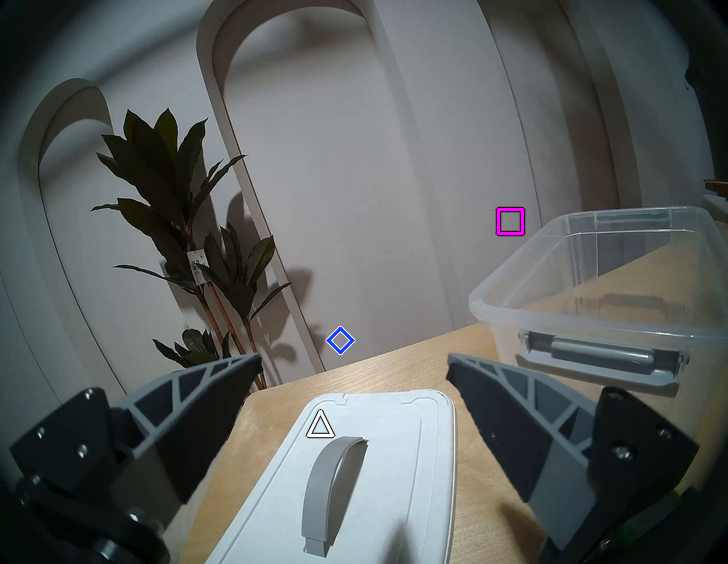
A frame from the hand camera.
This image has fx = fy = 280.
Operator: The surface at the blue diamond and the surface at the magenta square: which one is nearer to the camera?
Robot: the surface at the magenta square
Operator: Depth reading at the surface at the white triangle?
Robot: 1 ft
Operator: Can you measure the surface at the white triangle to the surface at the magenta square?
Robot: 4 ft
